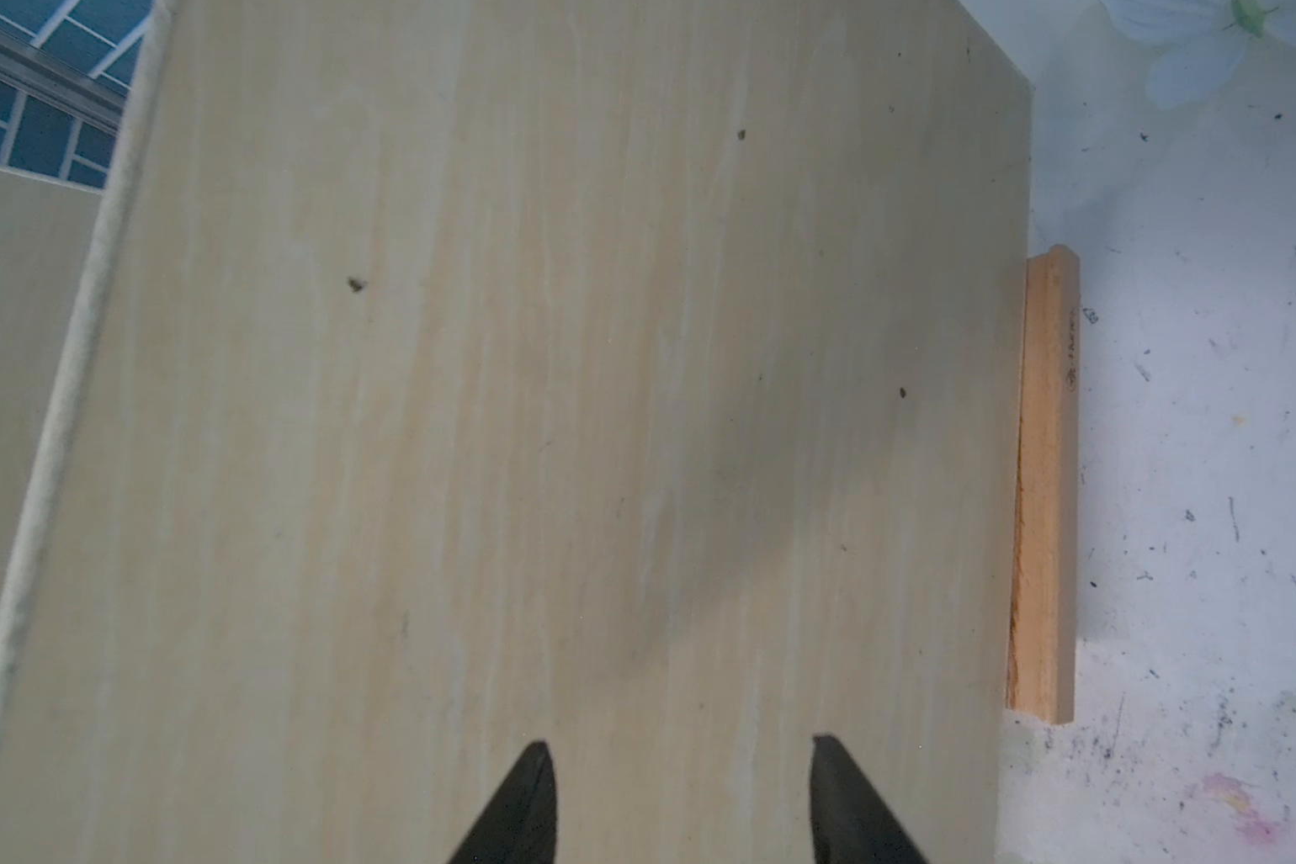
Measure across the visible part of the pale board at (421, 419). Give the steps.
True size ≈ 29.4 cm
Endpoints: (81, 415), (1016, 427)
Size in the image = √((1016 - 81)² + (427 - 415)²) = 935 px
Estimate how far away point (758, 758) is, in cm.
16.4
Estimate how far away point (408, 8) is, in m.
0.11
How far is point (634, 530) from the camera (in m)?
0.14
